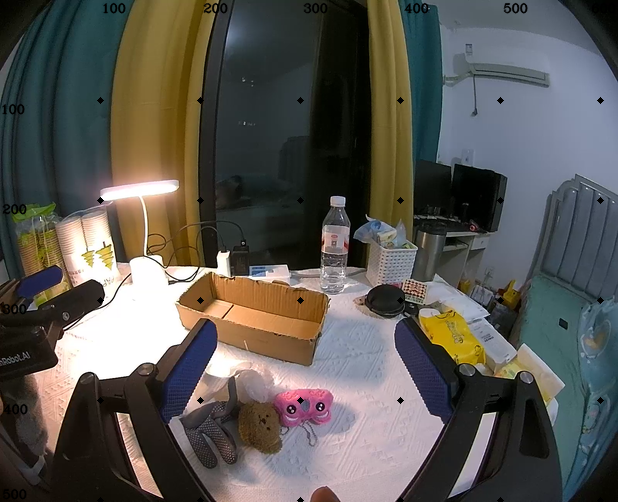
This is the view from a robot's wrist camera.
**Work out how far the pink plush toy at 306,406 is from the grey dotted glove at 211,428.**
12.2 cm

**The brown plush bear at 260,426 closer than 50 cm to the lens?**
yes

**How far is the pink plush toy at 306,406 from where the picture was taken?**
25.3 cm

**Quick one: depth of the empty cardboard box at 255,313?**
46.6 cm

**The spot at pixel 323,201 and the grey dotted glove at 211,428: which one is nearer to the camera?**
the grey dotted glove at 211,428

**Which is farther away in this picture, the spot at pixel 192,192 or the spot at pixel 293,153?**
the spot at pixel 293,153

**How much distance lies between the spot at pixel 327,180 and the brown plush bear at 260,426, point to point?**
108.8 cm

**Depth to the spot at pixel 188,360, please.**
7.8 cm

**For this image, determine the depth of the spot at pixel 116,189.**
29.4 cm

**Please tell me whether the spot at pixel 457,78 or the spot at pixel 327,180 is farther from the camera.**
the spot at pixel 457,78

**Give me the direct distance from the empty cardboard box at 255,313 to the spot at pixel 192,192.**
43.2 cm

